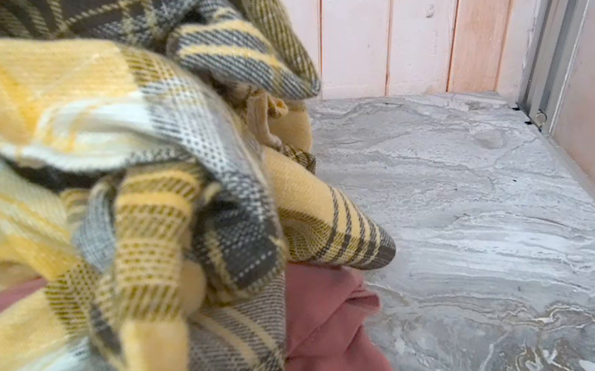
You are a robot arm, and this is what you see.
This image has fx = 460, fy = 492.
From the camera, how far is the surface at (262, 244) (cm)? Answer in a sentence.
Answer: The distance from the camera to the surface at (262, 244) is 9.3 centimeters.
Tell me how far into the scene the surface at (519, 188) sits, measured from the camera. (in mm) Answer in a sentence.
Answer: The surface at (519, 188) lies at roughly 334 millimeters from the camera.
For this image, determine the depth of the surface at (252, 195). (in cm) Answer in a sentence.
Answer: Measured from the camera, the surface at (252, 195) is 9.2 centimeters away.
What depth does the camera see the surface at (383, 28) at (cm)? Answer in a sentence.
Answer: Seen from the camera, the surface at (383, 28) lies at a depth of 45.9 centimeters.
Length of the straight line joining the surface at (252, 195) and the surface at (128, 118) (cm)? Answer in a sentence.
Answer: Measured in 3D, the distance from the surface at (252, 195) to the surface at (128, 118) is 3.0 centimeters.
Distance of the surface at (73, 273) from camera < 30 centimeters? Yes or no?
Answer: yes
